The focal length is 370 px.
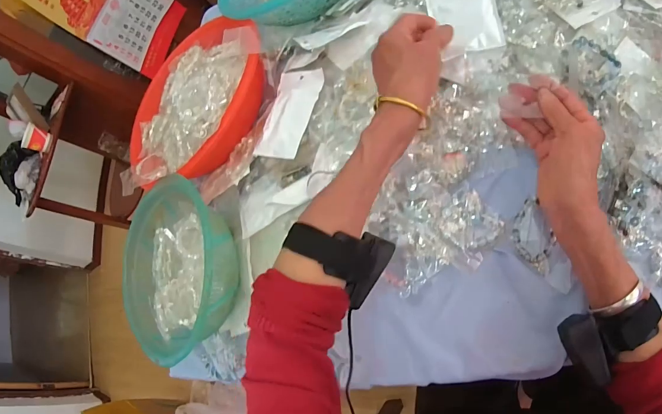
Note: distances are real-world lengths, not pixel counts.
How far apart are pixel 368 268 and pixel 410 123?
129 millimetres

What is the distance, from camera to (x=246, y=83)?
1.500 feet

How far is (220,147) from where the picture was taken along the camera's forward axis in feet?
1.580

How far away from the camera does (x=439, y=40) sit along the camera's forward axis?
1.010 feet

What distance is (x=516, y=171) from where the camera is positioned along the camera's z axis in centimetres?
34.0

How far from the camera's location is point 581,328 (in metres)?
0.232

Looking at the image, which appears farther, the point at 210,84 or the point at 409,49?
the point at 210,84

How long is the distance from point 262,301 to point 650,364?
319 mm

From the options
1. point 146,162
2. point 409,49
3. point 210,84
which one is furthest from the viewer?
point 146,162

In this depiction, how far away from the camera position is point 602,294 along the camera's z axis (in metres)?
0.231

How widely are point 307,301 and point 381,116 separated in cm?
15.6

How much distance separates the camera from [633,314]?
0.206 m

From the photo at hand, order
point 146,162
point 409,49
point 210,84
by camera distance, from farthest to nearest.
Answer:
point 146,162
point 210,84
point 409,49

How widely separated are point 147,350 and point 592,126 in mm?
564

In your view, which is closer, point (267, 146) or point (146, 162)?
point (267, 146)

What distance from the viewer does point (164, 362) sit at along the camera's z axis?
40.5cm

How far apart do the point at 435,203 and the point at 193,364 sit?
1.422ft

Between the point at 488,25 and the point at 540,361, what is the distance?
1.206 ft

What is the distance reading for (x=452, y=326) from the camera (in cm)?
33.8

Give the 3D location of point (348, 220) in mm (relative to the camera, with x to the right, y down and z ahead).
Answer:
(14, 10, 283)

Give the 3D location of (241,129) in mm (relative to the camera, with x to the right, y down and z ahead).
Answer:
(-136, -113, 522)

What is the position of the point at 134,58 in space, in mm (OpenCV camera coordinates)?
(-738, -525, 1096)
